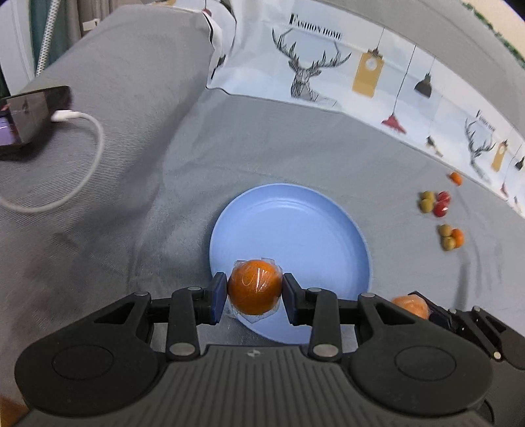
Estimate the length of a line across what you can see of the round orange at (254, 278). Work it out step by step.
Real size ~ 3.2 cm
Edges: (254, 259), (254, 315)
Size in the image = 315 - 259 = 56 px
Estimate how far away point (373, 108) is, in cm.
51.4
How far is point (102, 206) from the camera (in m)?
0.16
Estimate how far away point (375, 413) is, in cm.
3.5
